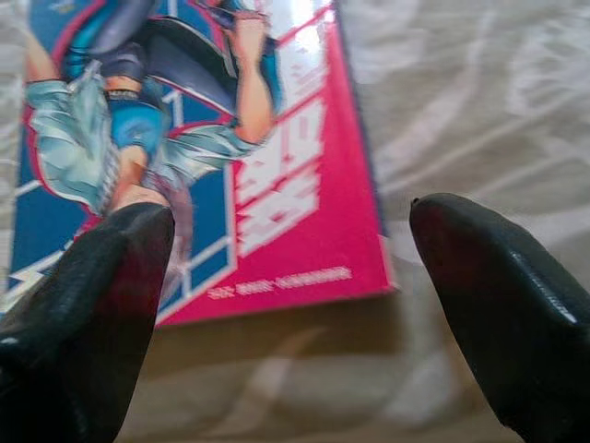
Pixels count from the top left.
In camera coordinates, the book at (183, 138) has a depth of 13.7 centimeters.
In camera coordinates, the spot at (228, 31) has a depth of 14.6 centimeters.
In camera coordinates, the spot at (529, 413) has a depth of 6.2 centimeters.
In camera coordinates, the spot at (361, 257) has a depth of 10.8 centimeters.
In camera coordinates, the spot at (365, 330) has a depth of 11.2 centimeters.
